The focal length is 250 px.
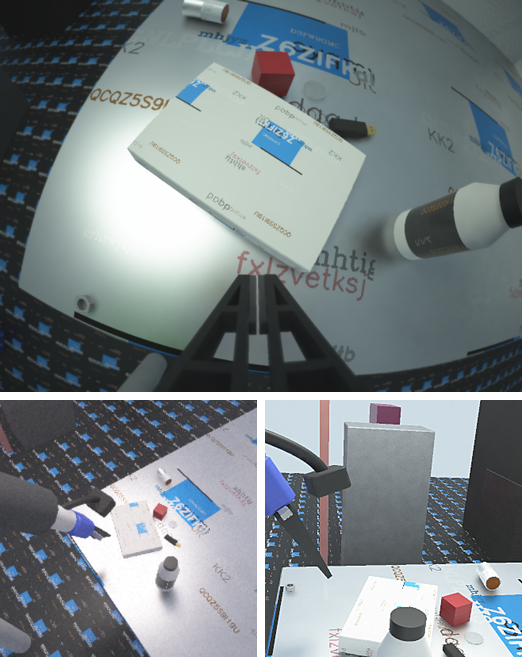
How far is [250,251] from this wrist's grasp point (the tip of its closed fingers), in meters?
0.08

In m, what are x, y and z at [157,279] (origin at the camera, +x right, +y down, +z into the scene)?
(-0.072, 0.058, 0.154)

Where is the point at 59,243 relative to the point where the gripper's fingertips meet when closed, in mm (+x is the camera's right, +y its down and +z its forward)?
(-155, 4, 53)

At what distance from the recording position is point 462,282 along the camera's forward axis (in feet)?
0.64

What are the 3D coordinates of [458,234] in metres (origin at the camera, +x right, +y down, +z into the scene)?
(0.132, 0.026, 0.127)

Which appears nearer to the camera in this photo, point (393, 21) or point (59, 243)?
point (59, 243)

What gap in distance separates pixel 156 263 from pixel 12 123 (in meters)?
1.57

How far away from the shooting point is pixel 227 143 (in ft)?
0.55

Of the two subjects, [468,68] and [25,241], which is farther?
[25,241]

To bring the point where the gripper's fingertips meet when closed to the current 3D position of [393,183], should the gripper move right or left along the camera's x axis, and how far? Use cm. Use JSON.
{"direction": "right", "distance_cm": 12.7}

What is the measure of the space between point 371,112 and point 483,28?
98.6 cm

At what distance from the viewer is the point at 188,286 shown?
0.16 metres

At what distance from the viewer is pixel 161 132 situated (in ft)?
0.53

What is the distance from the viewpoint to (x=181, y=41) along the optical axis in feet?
0.72

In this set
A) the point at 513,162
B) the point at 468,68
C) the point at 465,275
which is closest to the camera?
the point at 465,275

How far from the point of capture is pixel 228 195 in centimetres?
15.7

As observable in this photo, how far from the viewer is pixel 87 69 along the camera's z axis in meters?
1.08

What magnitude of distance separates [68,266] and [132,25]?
69.61 inches

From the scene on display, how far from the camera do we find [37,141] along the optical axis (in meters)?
0.91

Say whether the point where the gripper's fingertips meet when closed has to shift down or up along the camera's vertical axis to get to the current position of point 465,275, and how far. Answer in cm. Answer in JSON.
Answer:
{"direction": "down", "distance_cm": 5.5}

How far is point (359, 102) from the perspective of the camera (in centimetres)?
23.4

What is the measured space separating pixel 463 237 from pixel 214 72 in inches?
8.85

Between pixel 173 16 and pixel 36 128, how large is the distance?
1334 mm

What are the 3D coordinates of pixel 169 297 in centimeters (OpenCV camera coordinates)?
(-6.2, 7.0, 15.2)

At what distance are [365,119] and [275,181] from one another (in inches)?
5.27

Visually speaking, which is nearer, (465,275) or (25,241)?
(465,275)

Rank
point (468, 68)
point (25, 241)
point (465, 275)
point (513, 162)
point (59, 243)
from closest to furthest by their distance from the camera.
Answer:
point (59, 243)
point (465, 275)
point (513, 162)
point (468, 68)
point (25, 241)
